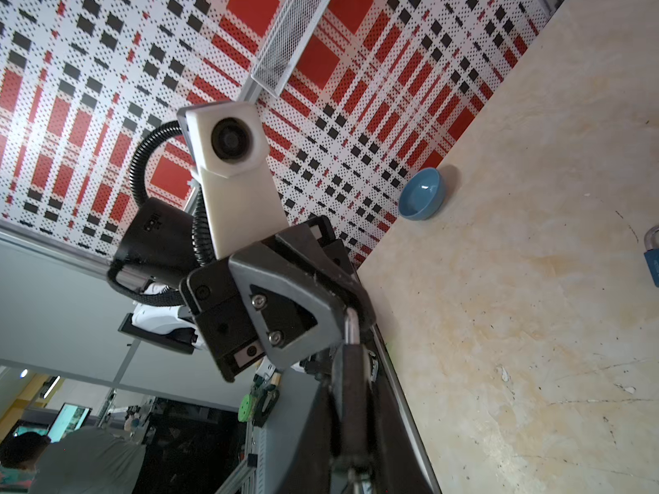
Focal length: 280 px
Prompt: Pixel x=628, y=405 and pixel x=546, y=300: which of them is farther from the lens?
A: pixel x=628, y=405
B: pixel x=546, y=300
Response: B

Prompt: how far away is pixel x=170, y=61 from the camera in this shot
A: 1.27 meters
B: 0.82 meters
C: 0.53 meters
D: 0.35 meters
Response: C

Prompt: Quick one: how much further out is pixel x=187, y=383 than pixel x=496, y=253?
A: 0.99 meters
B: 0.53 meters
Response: B

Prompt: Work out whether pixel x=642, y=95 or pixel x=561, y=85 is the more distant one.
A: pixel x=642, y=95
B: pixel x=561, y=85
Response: B

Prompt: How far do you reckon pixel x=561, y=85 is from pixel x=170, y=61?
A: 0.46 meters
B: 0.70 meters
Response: B

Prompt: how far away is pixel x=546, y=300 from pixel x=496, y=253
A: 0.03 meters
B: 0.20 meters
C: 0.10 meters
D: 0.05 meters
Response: C

